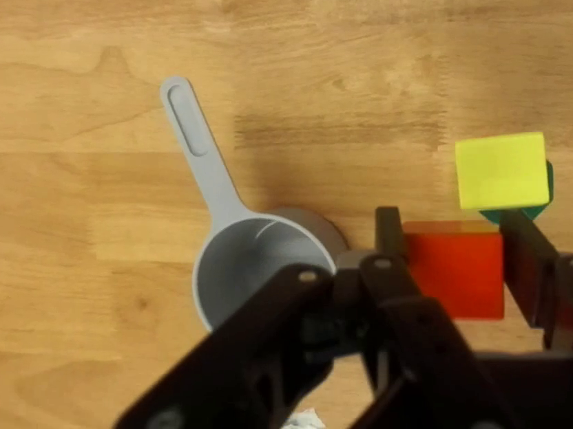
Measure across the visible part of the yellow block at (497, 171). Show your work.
True size ≈ 3.4 cm
Edges: (457, 176), (546, 167)
Size in the image = √((546 - 457)² + (176 - 167)²) = 89 px
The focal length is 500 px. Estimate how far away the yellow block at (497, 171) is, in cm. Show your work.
Depth = focal length · true size / size in the image = 500 · 3.4 / 89 = 19.1 cm
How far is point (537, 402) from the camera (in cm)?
8.5
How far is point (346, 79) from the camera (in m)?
0.31
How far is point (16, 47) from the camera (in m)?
0.35
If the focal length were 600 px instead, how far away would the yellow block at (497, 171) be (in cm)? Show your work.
Depth = focal length · true size / size in the image = 600 · 3.4 / 89 = 22.9 cm
